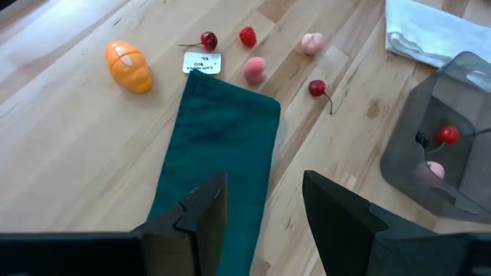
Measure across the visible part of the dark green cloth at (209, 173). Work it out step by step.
Real span ≈ 12.3 cm
Edge pixels: (164, 161), (266, 189)
Span in the image = √((266 - 164)² + (189 - 161)²) = 106 px
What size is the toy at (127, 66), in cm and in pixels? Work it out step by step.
Real span ≈ 6.6 cm
Edge pixels: (116, 40), (139, 93)
Span in the image = √((139 - 116)² + (93 - 40)²) = 58 px
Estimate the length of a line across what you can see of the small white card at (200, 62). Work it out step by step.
Real span ≈ 4.9 cm
Edge pixels: (183, 62), (220, 63)
Span in the image = √((220 - 183)² + (63 - 62)²) = 37 px
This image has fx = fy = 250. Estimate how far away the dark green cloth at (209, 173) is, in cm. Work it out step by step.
Distance from the camera = focal length · real span / span in the image = 250 · 12.3 / 106 = 29.0 cm
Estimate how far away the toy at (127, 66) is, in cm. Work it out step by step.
Distance from the camera = focal length · real span / span in the image = 250 · 6.6 / 58 = 28.4 cm
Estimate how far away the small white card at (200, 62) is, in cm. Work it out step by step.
Distance from the camera = focal length · real span / span in the image = 250 · 4.9 / 37 = 33.1 cm
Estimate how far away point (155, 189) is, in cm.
28.1
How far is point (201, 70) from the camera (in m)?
0.333
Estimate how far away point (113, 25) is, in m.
0.330
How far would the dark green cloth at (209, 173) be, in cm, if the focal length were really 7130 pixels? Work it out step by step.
Distance from the camera = focal length · real span / span in the image = 7130 · 12.3 / 106 = 827.3 cm
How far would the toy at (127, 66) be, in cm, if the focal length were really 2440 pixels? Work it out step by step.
Distance from the camera = focal length · real span / span in the image = 2440 · 6.6 / 58 = 277.7 cm
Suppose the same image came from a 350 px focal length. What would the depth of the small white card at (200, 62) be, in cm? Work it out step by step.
Distance from the camera = focal length · real span / span in the image = 350 · 4.9 / 37 = 46.4 cm
